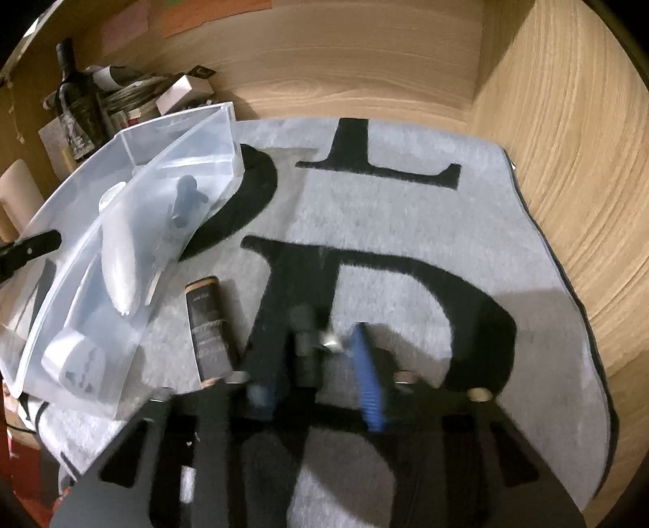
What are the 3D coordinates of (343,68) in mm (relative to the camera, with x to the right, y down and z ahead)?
(40, -305, 288)

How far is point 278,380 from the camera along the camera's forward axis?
79 mm

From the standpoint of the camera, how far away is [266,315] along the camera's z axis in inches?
5.36

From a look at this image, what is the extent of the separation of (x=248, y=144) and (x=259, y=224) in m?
0.157

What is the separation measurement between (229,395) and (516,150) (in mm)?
333

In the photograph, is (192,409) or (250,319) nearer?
(192,409)

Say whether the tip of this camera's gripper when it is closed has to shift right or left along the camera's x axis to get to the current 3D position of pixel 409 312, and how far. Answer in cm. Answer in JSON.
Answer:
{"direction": "right", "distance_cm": 5.1}

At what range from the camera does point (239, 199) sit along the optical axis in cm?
20.7

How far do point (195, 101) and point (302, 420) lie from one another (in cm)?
43.7

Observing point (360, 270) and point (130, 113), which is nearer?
point (360, 270)

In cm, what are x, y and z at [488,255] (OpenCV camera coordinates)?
(12.8, -1.0, 15.5)

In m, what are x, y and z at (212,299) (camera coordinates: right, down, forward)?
(-0.059, 0.017, 0.131)

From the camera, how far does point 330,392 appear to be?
4.27 inches

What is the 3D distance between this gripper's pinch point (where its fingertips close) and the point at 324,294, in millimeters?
27

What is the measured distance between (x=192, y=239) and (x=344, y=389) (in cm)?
15.4

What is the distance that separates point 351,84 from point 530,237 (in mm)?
325

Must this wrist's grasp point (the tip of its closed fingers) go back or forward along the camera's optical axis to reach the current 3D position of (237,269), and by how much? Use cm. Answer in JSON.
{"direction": "forward", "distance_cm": 2.9}

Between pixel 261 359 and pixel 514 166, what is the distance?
308 millimetres

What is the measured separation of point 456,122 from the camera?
0.313m

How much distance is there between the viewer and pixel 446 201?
19.7 cm

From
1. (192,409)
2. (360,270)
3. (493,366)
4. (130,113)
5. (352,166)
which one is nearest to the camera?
(192,409)

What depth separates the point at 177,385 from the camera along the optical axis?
109 mm

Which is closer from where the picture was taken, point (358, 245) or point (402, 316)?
point (402, 316)

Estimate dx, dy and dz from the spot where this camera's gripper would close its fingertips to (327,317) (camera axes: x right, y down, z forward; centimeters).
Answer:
(0.4, -1.1, 0.6)

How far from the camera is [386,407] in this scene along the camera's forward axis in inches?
2.55

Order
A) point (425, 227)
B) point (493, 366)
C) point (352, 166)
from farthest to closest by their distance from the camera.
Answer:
point (352, 166)
point (425, 227)
point (493, 366)

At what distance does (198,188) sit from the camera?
17.5 centimetres
